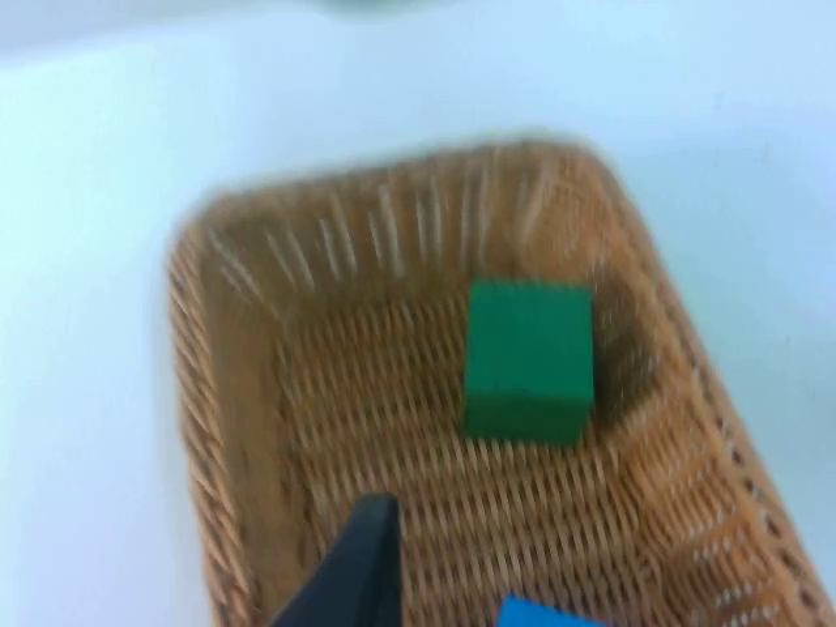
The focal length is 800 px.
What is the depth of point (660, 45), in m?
0.485
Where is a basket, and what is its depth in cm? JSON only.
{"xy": [320, 290], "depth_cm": 37.1}
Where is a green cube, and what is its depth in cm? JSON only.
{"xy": [529, 391], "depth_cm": 30.3}
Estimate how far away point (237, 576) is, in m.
0.264
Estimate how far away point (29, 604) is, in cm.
32.2
